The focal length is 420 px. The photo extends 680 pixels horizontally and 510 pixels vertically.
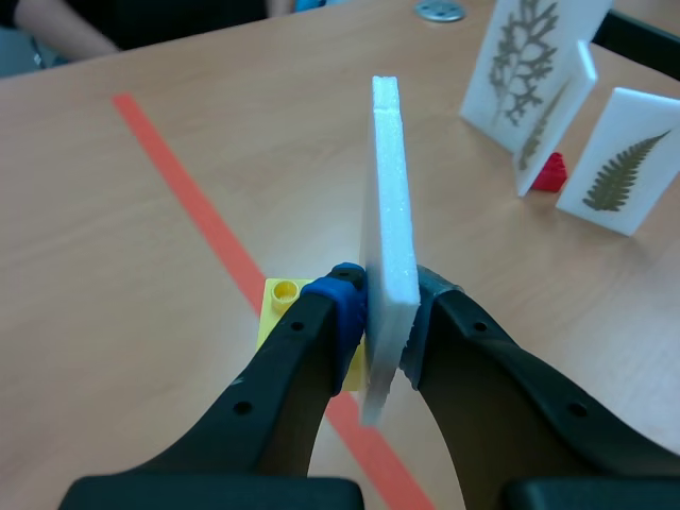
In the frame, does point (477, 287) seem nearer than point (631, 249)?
Yes

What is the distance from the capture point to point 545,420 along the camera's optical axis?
6.5 cm

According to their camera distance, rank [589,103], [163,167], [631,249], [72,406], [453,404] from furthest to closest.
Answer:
[589,103]
[163,167]
[631,249]
[72,406]
[453,404]

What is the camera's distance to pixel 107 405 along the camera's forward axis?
23.5 centimetres

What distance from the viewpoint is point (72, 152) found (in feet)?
1.198

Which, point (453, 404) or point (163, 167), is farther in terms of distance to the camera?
point (163, 167)

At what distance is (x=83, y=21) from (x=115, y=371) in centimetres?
64.7

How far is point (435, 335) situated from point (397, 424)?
0.498 ft

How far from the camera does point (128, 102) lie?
0.416 meters

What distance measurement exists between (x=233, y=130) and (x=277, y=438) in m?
0.376

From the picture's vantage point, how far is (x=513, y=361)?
7.8cm

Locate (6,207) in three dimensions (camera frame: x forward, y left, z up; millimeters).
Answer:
(322, 263, 44)

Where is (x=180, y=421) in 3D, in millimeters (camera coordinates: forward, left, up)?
(231, 91, -88)

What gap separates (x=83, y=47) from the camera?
64.4cm

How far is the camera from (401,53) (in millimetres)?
505

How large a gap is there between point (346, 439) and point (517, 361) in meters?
0.174

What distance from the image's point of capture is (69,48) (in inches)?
25.36

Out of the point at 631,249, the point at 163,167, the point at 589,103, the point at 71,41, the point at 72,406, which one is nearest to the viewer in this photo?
the point at 72,406

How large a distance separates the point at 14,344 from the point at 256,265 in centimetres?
15.5

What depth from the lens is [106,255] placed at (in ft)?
0.979

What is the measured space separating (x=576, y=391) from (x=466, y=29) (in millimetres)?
608

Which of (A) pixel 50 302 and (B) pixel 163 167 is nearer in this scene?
(A) pixel 50 302

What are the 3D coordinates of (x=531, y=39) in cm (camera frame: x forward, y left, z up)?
(34.0, -15.5, 18.5)
